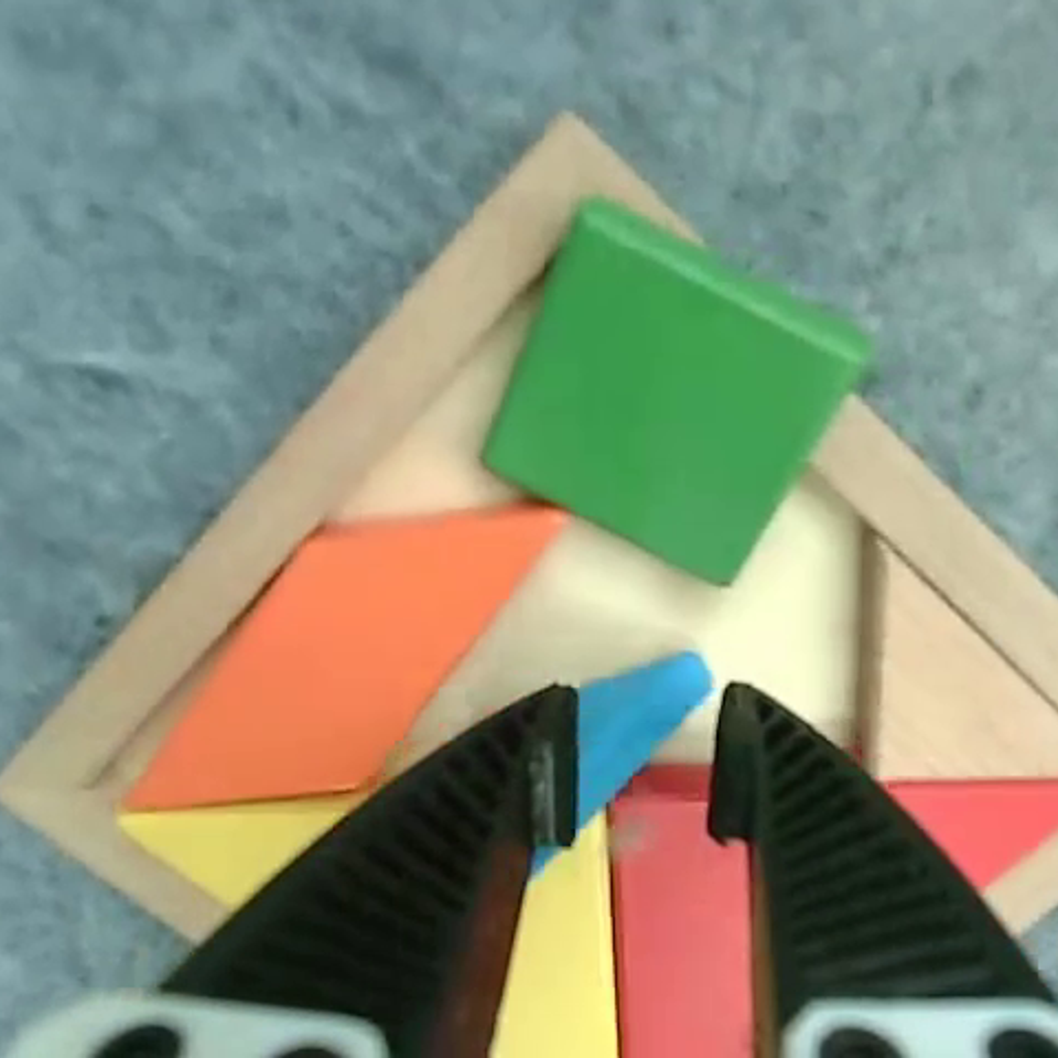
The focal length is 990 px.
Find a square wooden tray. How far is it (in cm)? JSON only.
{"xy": [360, 386], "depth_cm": 12.2}
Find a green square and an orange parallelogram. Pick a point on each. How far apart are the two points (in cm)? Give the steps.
Green square: at (671, 386), depth ≈ 11.4 cm
Orange parallelogram: at (351, 653), depth ≈ 13.1 cm
Gap across the image ≈ 5.3 cm
Depth gap = 13.1 - 11.4 = 1.7 cm
Straight-line distance = sqrt(gap across the image^2 + depth gap^2) = sqrt(5.3^2 + 1.7^2) = 5.6 cm
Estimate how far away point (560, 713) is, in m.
0.116
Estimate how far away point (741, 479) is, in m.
0.119
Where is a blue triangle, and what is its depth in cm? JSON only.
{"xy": [633, 710], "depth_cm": 12.7}
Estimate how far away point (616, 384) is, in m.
0.115
